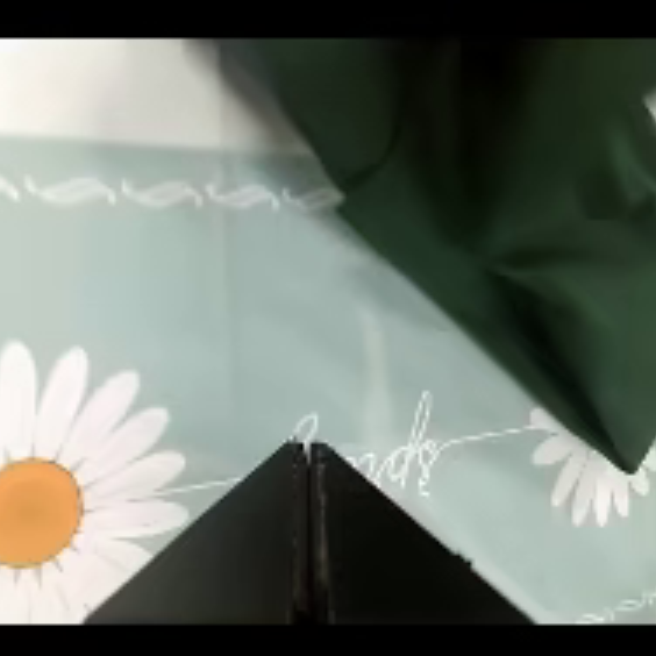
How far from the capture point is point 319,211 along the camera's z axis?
35.8 cm

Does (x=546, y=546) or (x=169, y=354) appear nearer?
(x=169, y=354)

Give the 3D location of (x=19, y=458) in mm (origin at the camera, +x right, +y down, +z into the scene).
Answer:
(-108, 46, 291)

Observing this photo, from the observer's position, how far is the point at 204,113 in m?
0.33

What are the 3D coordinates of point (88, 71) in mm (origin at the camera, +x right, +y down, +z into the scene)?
(-86, -92, 303)

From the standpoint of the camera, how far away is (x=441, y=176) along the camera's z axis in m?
0.37

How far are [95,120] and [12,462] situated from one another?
0.13 metres

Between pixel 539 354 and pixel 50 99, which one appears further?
pixel 539 354

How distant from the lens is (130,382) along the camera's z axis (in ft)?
1.03

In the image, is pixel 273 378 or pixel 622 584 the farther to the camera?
pixel 622 584

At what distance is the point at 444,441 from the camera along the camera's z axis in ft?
1.31

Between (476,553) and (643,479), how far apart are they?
0.13m

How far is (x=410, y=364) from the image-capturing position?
0.39 meters

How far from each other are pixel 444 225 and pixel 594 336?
87mm

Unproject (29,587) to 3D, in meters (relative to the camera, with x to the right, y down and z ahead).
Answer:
(-0.105, 0.091, 0.292)

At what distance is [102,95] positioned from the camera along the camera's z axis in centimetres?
30.6

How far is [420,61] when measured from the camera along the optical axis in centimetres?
36.5

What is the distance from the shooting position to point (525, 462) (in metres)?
0.43

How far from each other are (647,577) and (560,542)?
8.1cm

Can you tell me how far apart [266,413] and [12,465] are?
10.2 cm

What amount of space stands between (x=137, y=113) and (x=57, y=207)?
47mm
